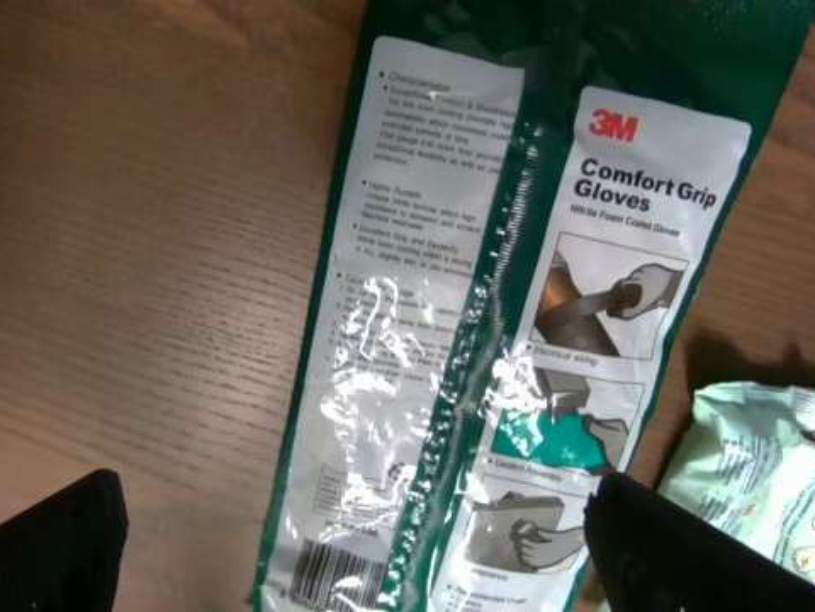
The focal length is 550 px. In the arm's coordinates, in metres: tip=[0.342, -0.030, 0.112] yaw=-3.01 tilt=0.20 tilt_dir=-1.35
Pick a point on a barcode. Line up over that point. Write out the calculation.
Barcode: at (338, 578)
Going straight down, the gripper lands at: (355, 324)
Offset right in the image ≈ -0.007 m
Offset up in the image ≈ -0.110 m
Image right, in the arm's axes = (cos(yaw), sin(yaw)) = (cos(-3.01), sin(-3.01)) = (-0.991, -0.131)
Image up, in the arm's axes = (-sin(yaw), cos(yaw)) = (0.131, -0.991)
Move = offset right × image right + offset up × image up = -0.007 × (-0.991, -0.131) + (-0.110) × (0.131, -0.991) = (-0.007, 0.110) m
Target = tip + move = (0.342, -0.030) + (-0.007, 0.110) = (0.335, 0.080) m
Distance to move = √((-0.007)² + 0.110²) = 0.110 m
Lined up already (within 0.02 m)? 0.110 ≥ 0.02, so no
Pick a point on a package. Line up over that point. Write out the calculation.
Package: at (557, 119)
Going straight down, the gripper lands at: (355, 324)
Offset right in the image ≈ 0.065 m
Offset up in the image ≈ 0.071 m
Image right, in the arm's axes = (cos(yaw), sin(yaw)) = (cos(-3.01), sin(-3.01)) = (-0.991, -0.131)
Image up, in the arm's axes = (-sin(yaw), cos(yaw)) = (0.131, -0.991)
Move = offset right × image right + offset up × image up = 0.065 × (-0.991, -0.131) + 0.071 × (0.131, -0.991) = (-0.055, -0.079) m
Target = tip + move = (0.342, -0.030) + (-0.055, -0.079) = (0.287, -0.109) m
Distance to move = √((-0.055)² + (-0.079)²) = 0.096 m
Lined up already (within 0.02 m)? 0.096 ≥ 0.02, so no
